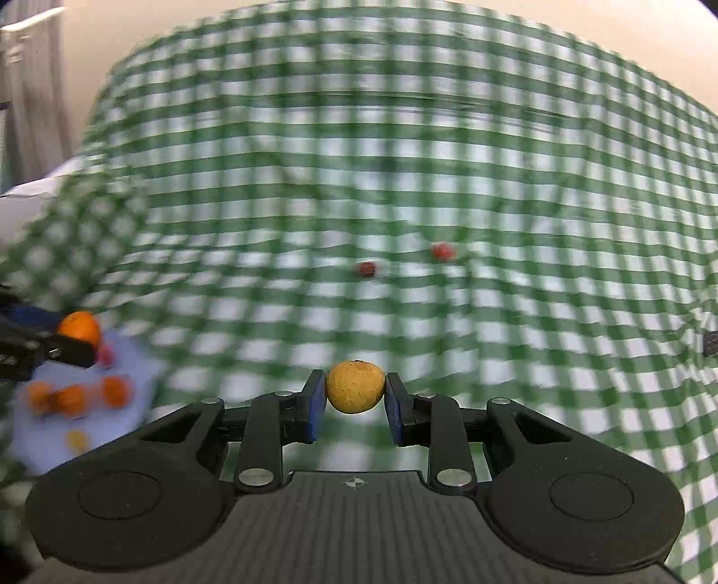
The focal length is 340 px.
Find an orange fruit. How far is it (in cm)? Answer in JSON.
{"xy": [78, 325], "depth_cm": 17.2}
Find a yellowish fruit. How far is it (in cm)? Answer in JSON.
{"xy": [355, 384], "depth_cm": 13.4}
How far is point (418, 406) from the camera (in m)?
0.103
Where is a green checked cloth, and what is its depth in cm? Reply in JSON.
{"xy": [268, 148], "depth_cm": 51.4}
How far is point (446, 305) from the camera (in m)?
0.410
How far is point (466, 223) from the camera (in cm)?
52.0
